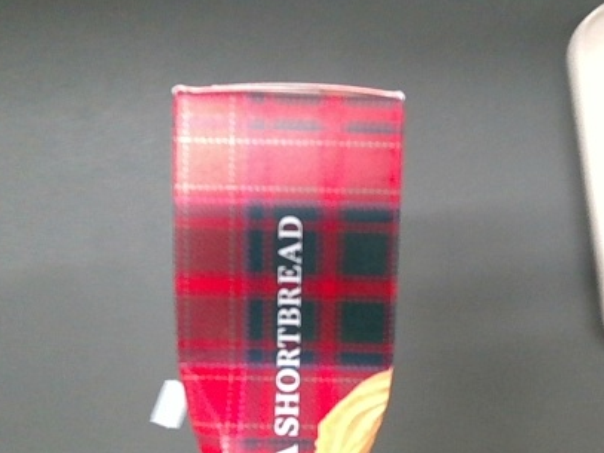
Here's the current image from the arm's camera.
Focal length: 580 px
measured depth of point [5, 178] (cm) = 44.0
small white scrap position in the image = [168, 403]
